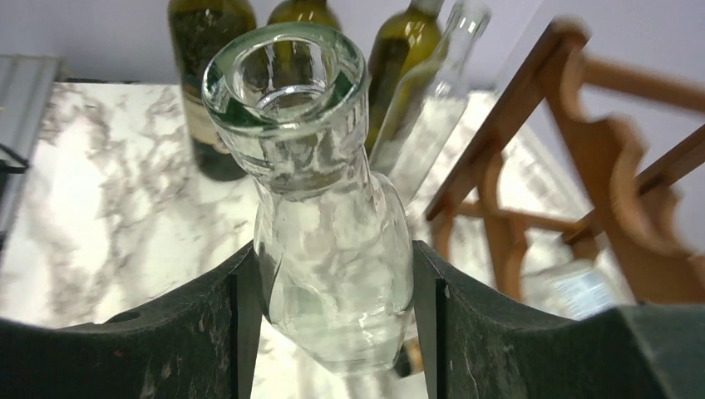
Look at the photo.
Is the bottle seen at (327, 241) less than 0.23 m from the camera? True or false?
True
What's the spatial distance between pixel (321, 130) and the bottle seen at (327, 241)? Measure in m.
0.040 m
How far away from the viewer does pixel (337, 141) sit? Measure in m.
0.083 m
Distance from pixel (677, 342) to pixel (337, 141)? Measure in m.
0.066 m
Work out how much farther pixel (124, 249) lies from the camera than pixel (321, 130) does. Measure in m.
0.283 m
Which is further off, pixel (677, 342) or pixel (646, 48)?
Pixel (646, 48)
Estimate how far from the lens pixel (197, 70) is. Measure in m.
0.315 m
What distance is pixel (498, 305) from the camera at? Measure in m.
0.080 m
